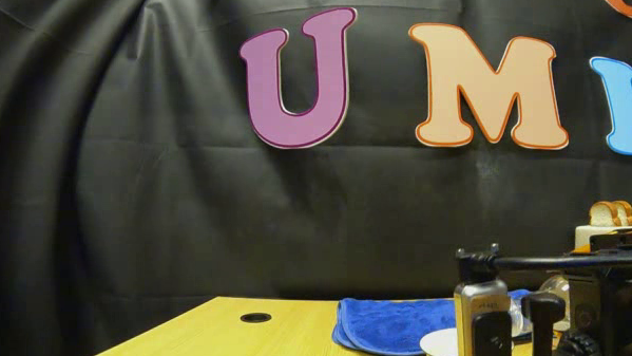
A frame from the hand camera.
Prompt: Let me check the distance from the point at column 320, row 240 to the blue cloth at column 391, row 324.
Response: 11.1 inches

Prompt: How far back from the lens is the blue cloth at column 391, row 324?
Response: 15.2 inches

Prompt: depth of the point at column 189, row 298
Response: 25.5 inches

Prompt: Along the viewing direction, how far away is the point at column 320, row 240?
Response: 25.3 inches

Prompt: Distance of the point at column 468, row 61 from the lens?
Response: 24.4 inches

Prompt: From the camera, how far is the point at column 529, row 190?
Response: 22.6 inches

